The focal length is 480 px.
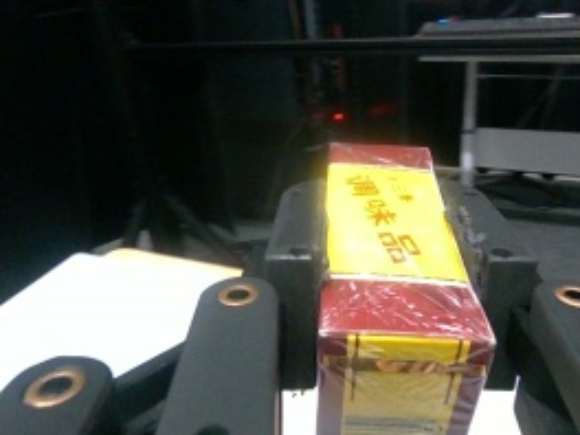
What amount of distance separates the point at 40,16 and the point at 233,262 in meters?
0.92

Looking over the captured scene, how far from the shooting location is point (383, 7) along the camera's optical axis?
1.73 metres

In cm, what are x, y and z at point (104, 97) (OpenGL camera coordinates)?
(-56.0, 36.5, -148.6)

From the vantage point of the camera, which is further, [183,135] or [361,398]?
[183,135]

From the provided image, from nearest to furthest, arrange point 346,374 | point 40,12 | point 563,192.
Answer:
1. point 346,374
2. point 40,12
3. point 563,192

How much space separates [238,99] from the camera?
1.58m

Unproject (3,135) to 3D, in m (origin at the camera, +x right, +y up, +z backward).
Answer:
(-0.691, 0.201, -1.207)

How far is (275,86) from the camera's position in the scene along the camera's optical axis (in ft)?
5.09

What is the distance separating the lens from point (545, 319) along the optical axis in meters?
0.07

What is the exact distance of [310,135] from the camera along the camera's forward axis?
6.538ft

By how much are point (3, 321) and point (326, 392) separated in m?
0.60

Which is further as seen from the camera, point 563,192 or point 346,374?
point 563,192

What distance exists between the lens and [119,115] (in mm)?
1490

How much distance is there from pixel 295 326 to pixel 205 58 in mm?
1341

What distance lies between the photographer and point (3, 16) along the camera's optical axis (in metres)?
1.16

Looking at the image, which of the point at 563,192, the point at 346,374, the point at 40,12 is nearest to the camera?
the point at 346,374

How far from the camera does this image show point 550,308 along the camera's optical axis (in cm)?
6.6

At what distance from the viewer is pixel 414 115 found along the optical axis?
1.81m

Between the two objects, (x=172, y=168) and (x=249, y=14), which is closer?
(x=249, y=14)

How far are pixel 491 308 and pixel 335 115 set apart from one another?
7.169 ft

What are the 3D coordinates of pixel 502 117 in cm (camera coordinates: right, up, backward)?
(80.4, 37.8, -173.2)

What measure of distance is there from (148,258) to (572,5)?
1464mm

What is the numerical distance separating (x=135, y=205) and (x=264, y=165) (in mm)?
457
